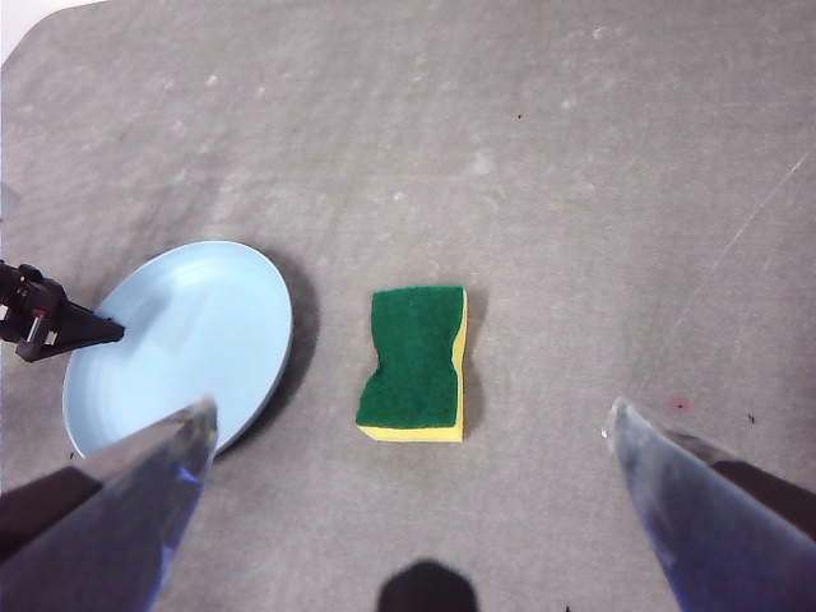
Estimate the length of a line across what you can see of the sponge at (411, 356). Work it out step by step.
Physical span ≈ 10.4 cm
Edge pixels: (409, 439), (413, 286)
Apparent span = √((413 − 409)² + (439 − 286)²) = 153 px
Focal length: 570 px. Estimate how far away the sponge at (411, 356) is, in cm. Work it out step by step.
Depth = focal length × physical span / apparent span = 570 × 10.4 / 153 = 38.7 cm
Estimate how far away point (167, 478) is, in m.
0.106
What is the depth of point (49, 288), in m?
0.435
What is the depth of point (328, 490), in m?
0.385
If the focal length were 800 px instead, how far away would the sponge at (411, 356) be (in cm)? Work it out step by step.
Depth = focal length × physical span / apparent span = 800 × 10.4 / 153 = 54.4 cm
